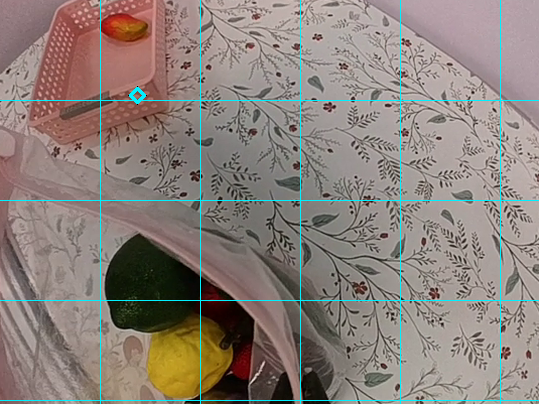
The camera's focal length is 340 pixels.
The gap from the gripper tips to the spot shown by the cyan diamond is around 42.0 centimeters.
